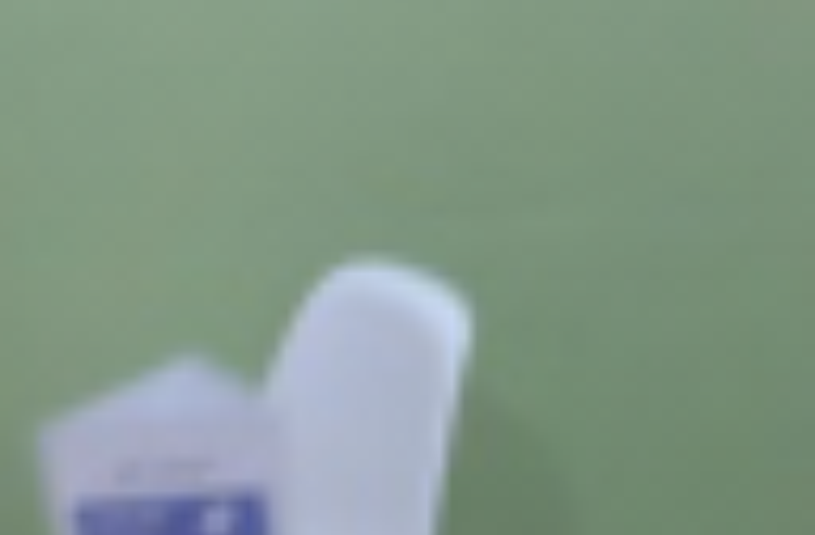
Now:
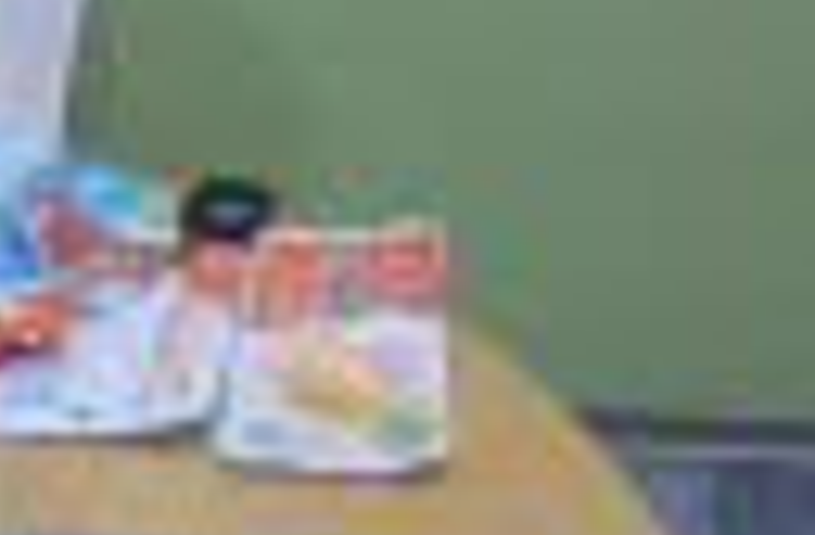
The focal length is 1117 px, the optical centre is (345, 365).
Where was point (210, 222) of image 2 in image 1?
out of view
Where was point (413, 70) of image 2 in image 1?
[670, 458]
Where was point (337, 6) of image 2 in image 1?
[598, 404]
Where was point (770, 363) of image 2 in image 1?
out of view
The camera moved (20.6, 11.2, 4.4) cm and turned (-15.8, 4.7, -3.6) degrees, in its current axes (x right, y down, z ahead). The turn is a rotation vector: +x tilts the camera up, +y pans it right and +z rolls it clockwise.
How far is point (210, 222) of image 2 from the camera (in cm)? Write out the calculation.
Match in image 1: out of view, so can't triangulate
Depth ~ 51.4 cm
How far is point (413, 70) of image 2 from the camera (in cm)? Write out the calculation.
Match in image 1: (670, 458)
Lens distortion: too large to triangulate
Depth ~ 125.4 cm
